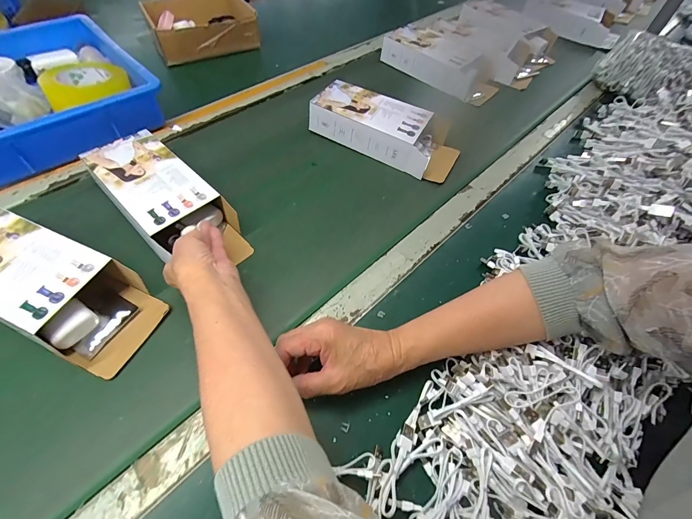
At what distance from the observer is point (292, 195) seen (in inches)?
20.03

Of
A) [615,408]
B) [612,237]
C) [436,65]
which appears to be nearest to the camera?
[615,408]

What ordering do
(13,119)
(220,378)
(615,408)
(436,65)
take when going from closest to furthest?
(220,378), (615,408), (13,119), (436,65)

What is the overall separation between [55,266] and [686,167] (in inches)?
29.68

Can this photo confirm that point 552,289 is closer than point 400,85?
Yes

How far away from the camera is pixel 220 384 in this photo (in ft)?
0.75

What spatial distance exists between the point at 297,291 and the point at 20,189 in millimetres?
429

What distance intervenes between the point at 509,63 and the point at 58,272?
857 mm

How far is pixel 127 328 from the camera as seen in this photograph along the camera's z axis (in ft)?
1.22

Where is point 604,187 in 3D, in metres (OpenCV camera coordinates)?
(0.365, -0.101, 0.466)

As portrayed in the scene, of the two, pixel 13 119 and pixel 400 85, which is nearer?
pixel 13 119

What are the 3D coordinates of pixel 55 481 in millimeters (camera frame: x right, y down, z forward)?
(-262, 200, 298)

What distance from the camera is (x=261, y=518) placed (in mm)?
165

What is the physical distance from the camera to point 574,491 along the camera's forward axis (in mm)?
267

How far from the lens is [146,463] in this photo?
29.4 cm

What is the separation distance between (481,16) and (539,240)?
64.4 cm

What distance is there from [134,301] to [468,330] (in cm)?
37.5

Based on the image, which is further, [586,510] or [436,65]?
[436,65]

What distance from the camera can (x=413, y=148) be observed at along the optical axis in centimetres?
51.5

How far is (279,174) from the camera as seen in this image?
53.8cm

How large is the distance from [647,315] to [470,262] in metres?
0.21

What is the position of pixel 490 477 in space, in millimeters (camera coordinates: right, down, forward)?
(127, 193, 291)

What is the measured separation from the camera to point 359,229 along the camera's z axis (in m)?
0.48
